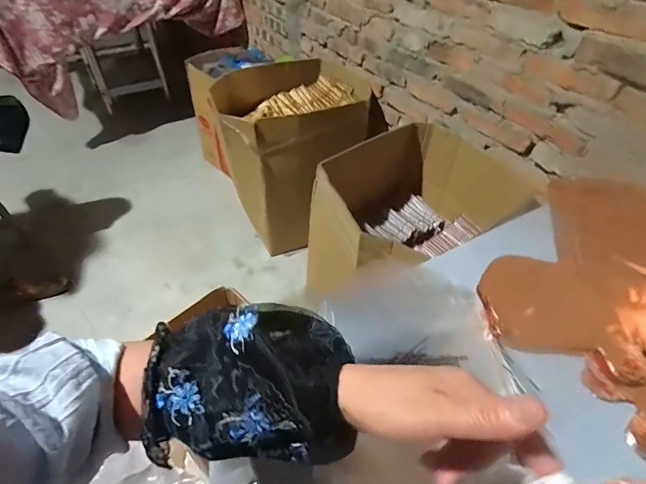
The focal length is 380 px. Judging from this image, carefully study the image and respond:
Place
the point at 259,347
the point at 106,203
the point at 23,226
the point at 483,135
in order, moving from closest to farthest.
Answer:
1. the point at 259,347
2. the point at 483,135
3. the point at 23,226
4. the point at 106,203

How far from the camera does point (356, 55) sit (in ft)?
4.43

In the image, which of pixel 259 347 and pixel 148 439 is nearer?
pixel 259 347

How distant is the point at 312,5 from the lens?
150.1 centimetres

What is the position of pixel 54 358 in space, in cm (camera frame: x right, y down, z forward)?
(-18.0, 7.9, 25.6)

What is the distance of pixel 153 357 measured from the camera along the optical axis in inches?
11.35

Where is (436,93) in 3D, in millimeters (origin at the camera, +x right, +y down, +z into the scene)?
(336, -442, 1131)

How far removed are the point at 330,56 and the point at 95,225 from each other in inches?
44.90

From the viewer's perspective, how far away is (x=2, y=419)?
218 mm

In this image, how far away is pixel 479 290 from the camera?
0.53 metres

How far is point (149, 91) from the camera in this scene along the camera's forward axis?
6.747 feet

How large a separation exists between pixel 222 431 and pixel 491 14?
105.0cm

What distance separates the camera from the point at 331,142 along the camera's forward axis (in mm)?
1263

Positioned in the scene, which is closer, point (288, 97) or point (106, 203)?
point (288, 97)

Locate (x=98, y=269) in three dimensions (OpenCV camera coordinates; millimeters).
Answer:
(-828, 101, 1407)

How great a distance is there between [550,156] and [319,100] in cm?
85.0

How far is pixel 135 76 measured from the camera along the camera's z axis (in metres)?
1.99

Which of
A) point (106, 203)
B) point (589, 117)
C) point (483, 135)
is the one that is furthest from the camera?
point (106, 203)

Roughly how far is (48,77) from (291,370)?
1911 mm

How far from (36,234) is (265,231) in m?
0.83

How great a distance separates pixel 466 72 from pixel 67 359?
1098 mm

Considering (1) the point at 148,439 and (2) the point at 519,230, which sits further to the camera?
(2) the point at 519,230

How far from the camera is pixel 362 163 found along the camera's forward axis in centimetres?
105.0
